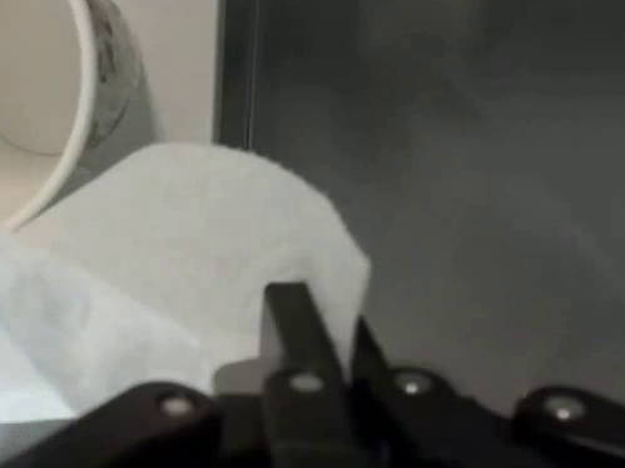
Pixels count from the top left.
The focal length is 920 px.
<question>What depth does the camera see point (252, 283) at (millimeters)? A rough figure will do.</question>
<answer>180 millimetres</answer>
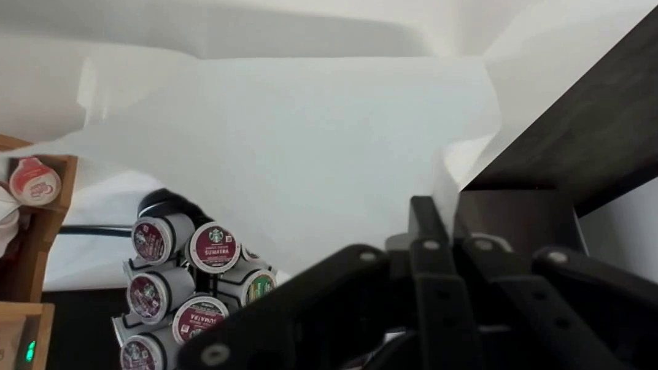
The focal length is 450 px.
<question>What depth does the camera see the coffee pod rack @ (166, 302) at (millimeters)? A rough figure will do.</question>
<answer>422 millimetres</answer>
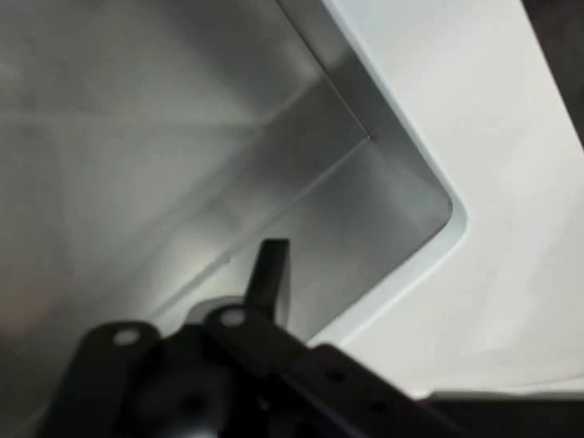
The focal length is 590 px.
<question>What depth does the camera see point (83, 299) at (millimeters)? A rough figure will do.</question>
<answer>507 millimetres</answer>
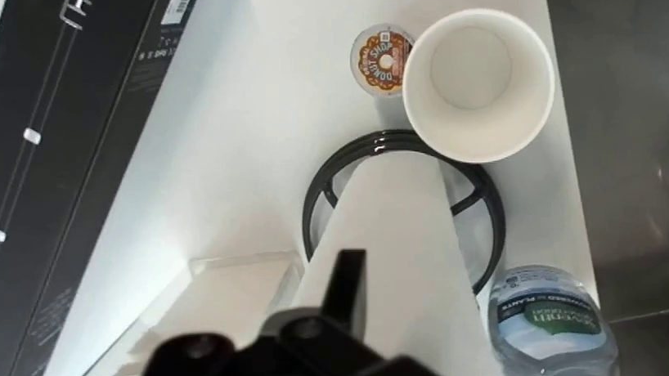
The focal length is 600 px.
<question>What depth does the camera see the long black box @ (51, 160) at (millimeters)? A rough figure will do.</question>
<answer>456 millimetres</answer>
